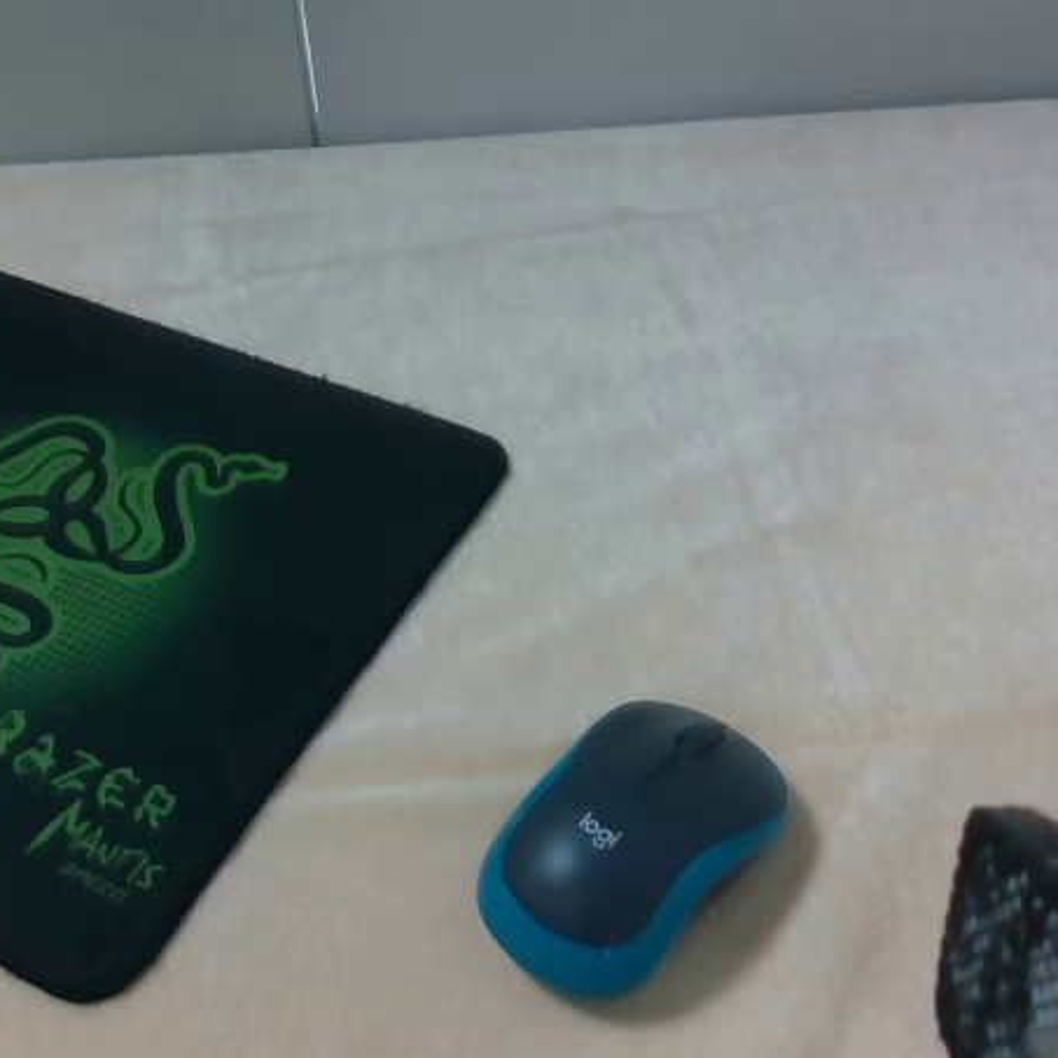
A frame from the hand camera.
Question: how long the mouse at pixel <662, 804> is?
Answer: 9.0 cm

Question: How far into the scene is the mouse at pixel <662, 804>, counting from the camera?
Answer: 37.5 cm

Question: need width of the mouse at pixel <662, 804>
Answer: 5.2 cm

